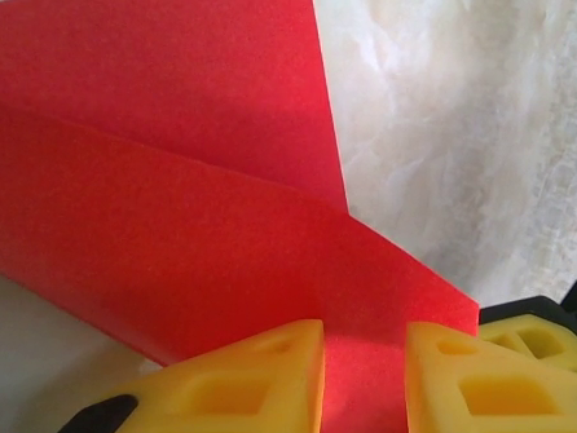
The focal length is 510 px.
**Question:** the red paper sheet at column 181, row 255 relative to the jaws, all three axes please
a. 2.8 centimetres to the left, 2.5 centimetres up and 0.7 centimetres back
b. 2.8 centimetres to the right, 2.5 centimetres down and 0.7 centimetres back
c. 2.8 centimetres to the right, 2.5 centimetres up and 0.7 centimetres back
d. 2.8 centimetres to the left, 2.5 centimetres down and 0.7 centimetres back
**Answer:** a. 2.8 centimetres to the left, 2.5 centimetres up and 0.7 centimetres back

